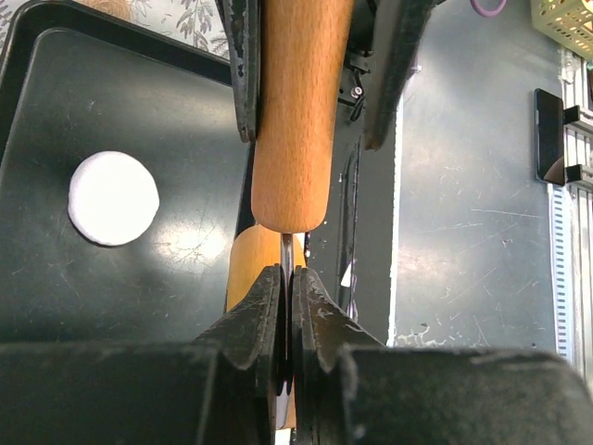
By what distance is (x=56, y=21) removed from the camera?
1.178ft

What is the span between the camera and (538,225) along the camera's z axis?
649 millimetres

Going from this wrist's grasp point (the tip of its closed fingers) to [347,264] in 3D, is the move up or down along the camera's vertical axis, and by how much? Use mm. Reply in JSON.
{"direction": "down", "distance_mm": 30}

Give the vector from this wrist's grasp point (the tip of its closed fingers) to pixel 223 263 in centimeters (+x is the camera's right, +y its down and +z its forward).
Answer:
(-7.2, 2.2, 25.8)

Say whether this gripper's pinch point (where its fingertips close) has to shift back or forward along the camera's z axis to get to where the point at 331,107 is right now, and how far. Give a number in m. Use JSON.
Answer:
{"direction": "back", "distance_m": 0.021}

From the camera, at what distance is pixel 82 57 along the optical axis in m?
0.371

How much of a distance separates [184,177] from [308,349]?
353 mm

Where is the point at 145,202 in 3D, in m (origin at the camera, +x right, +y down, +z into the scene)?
(-0.136, -0.018, 0.359)

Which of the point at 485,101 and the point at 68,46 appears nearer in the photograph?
the point at 68,46

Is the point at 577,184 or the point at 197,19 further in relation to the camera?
the point at 577,184

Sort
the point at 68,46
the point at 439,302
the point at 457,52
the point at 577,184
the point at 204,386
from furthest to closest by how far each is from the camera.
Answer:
1. the point at 577,184
2. the point at 457,52
3. the point at 439,302
4. the point at 68,46
5. the point at 204,386

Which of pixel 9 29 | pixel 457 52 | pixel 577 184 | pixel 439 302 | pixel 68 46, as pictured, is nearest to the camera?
pixel 9 29

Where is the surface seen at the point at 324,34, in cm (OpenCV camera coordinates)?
(0.8, -5.3, 11.3)

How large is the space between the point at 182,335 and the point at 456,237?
38.9 cm

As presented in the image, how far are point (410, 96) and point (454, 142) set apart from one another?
0.320 feet

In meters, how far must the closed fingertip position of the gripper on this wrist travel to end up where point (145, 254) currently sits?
0.266

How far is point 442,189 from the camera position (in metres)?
0.559

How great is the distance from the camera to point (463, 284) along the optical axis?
0.556 meters

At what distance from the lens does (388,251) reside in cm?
50.1

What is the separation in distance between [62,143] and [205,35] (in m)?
0.187

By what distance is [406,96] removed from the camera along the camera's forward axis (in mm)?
550

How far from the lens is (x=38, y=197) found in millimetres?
341

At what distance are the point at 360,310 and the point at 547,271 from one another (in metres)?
0.376

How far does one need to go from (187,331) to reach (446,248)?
0.359 meters

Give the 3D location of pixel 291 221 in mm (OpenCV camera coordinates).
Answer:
(-2, 0, 140)

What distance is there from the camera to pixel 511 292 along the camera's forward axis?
0.599 metres
